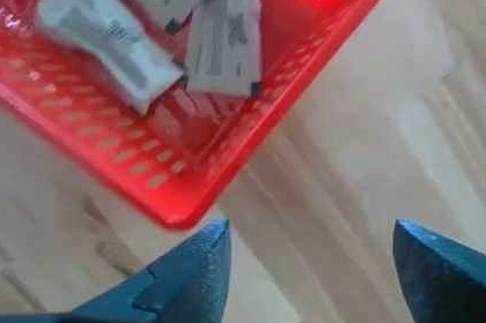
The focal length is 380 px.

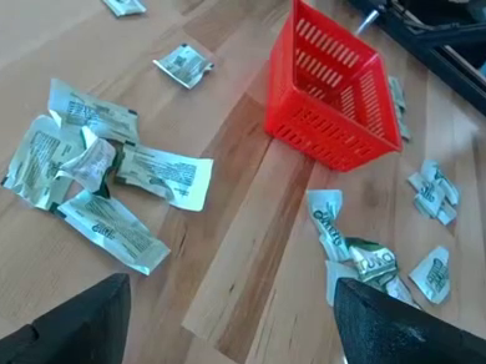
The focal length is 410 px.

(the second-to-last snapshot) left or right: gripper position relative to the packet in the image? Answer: right
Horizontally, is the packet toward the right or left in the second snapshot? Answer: left
